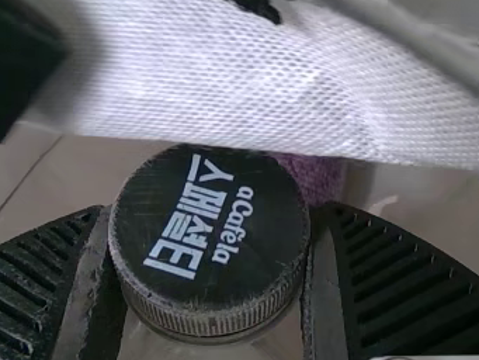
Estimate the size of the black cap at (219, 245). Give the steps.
Actual size ≈ 3.5 cm
Edges: (110, 236), (304, 253)
Size in the image = √((304 - 110)² + (253 - 236)²) = 195 px
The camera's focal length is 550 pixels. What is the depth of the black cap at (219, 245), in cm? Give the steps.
Distance = focal length × actual size / size in the image = 550 × 3.5 / 195 = 9.9 cm
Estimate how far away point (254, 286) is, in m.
0.096
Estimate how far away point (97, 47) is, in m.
0.102
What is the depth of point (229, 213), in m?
0.104
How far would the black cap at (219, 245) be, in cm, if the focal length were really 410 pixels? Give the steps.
Distance = focal length × actual size / size in the image = 410 × 3.5 / 195 = 7.4 cm
